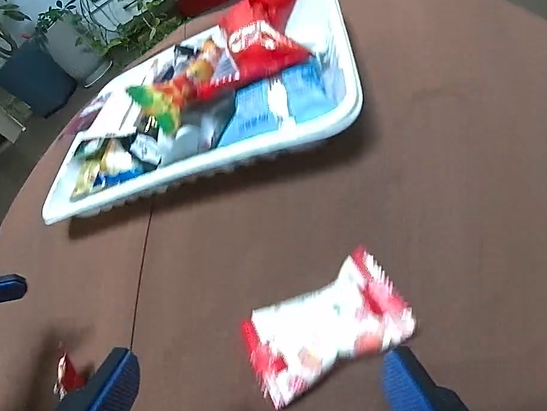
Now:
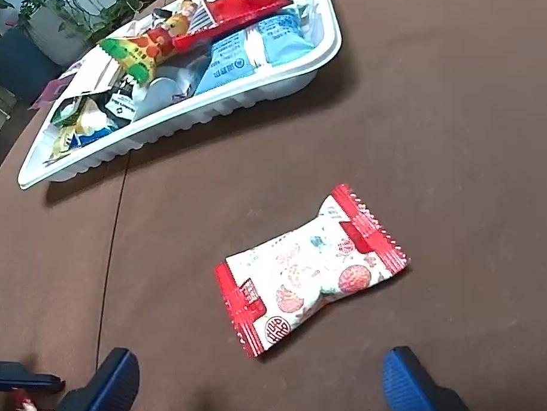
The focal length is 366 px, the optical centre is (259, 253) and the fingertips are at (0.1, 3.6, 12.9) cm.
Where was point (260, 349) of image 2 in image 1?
[282, 401]
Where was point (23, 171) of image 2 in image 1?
[46, 205]
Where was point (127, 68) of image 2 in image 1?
[153, 114]
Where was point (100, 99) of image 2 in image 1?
[124, 141]
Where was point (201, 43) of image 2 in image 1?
[224, 91]
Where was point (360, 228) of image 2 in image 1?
[376, 294]
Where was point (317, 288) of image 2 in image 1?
[334, 350]
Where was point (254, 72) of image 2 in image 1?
[277, 128]
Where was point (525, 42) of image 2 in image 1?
[539, 98]
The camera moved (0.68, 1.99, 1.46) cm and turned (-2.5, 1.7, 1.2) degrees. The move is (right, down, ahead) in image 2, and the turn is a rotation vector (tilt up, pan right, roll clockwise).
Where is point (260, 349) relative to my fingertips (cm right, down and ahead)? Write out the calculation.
Match in image 1: (282, 401)
Lens distortion: too large to triangulate
Estimated depth ≈ 14.0 cm
Right of the camera = (x - centre x) * depth / focal length = (260 - 259) * 14.0 / 366 = 0.0 cm
Down from the camera = (y - centre y) * depth / focal length = (349 - 253) * 14.0 / 366 = 3.7 cm
Offset = (right, down, depth) - fingertips = (0.0, 3.7, 14.0) - (0.1, 3.6, 12.9) = (-0.1, 0.1, 1.1) cm
Between the fingers? maybe
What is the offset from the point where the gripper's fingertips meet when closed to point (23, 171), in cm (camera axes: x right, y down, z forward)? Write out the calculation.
Match in image 1: (46, 205)
Lens distortion: too large to triangulate
Estimated depth ≈ 25.4 cm
Right of the camera ≈ -19.8 cm
Down from the camera ≈ -6.9 cm
Offset = (right, down, depth) - fingertips = (-19.8, -6.9, 25.4) - (0.1, 3.6, 12.9) = (-19.9, -10.5, 12.5) cm
Between the fingers? no
